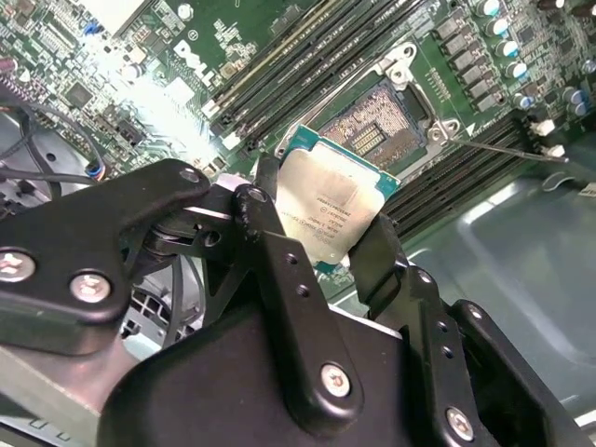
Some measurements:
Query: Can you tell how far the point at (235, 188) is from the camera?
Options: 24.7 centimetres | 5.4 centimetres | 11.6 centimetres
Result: 11.6 centimetres
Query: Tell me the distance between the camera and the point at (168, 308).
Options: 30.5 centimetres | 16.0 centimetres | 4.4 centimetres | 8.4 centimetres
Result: 30.5 centimetres
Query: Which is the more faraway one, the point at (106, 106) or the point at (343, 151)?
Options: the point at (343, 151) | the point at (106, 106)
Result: the point at (106, 106)
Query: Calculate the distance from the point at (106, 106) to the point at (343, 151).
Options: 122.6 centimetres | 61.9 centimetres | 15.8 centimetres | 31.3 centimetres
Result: 15.8 centimetres
